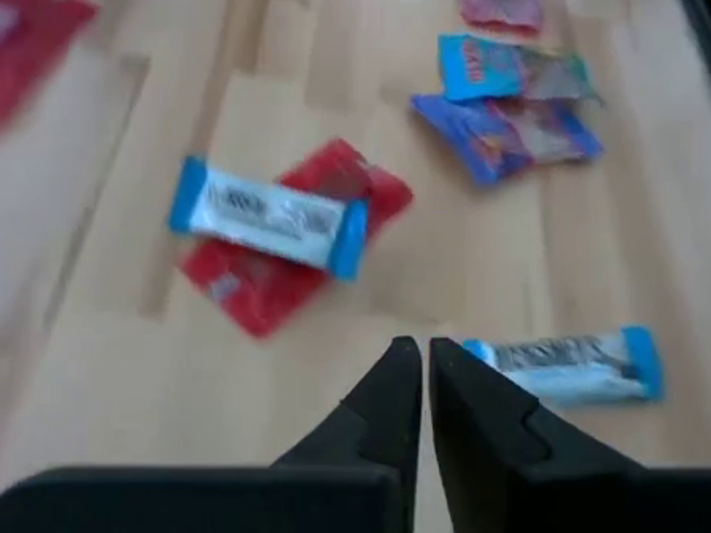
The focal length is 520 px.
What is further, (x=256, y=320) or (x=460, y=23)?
(x=460, y=23)

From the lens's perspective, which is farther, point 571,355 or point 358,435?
point 571,355

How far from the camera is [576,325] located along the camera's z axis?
24.2 cm

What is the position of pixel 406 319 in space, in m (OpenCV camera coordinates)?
(0.023, 0.024, 0.235)

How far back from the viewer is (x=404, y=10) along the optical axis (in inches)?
13.57

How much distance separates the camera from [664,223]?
278 mm

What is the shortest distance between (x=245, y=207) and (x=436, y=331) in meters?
0.103

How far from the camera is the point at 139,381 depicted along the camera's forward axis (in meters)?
0.211

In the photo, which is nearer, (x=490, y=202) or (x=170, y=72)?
(x=490, y=202)

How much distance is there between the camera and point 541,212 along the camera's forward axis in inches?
10.75

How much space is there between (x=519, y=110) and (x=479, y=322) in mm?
136

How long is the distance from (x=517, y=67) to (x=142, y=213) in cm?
22.8

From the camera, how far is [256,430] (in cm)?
20.6

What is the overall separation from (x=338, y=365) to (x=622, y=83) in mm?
270

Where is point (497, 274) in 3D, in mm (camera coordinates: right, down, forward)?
(70, 4, 251)

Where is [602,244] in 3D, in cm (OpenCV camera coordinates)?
(13.1, -1.2, 26.7)

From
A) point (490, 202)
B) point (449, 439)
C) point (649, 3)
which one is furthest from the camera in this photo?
point (649, 3)

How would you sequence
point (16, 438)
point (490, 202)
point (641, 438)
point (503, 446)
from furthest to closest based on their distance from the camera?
point (490, 202) → point (641, 438) → point (16, 438) → point (503, 446)

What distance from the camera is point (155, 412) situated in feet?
0.674

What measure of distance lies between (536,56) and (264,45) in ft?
0.556

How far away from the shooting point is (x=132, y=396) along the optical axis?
208 millimetres

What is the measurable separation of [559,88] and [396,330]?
18.3 cm

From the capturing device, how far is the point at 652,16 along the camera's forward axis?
0.375 m
